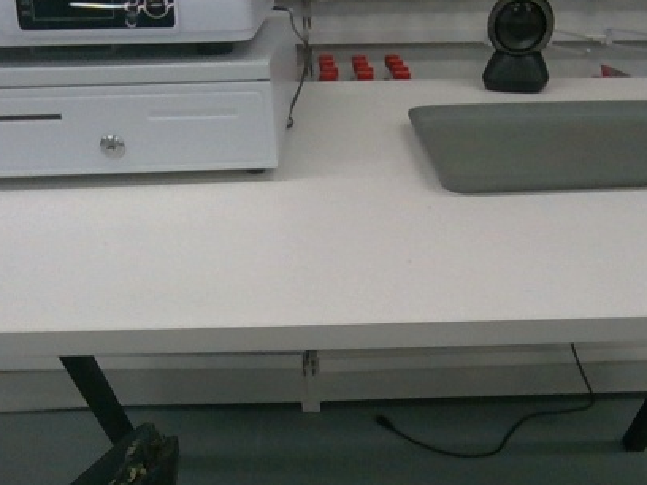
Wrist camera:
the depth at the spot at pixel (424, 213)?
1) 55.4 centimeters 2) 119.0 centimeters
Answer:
1
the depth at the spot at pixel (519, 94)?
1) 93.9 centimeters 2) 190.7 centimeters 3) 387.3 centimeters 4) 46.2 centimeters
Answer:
1
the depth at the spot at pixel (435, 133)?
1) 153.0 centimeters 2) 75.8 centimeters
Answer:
2
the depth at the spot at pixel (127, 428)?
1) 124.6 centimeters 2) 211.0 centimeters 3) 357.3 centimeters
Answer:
1
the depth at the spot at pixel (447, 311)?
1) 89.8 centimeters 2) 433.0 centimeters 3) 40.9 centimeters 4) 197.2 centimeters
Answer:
3
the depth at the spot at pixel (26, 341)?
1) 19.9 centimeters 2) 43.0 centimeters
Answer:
2
